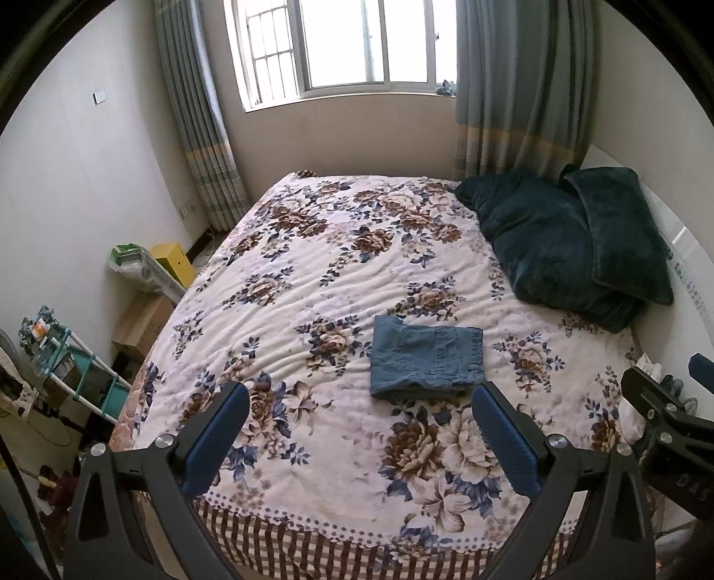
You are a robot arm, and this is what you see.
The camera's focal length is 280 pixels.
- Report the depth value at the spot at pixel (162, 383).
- It's roughly 80.0 centimeters from the lens.
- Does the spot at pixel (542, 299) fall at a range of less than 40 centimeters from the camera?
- no
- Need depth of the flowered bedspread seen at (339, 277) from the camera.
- The camera is 105.2 centimeters from the flowered bedspread seen at (339, 277).
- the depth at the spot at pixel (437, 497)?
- Roughly 54.1 centimeters.
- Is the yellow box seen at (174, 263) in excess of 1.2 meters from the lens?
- yes
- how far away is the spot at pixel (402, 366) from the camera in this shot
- Close to 75.5 centimeters.
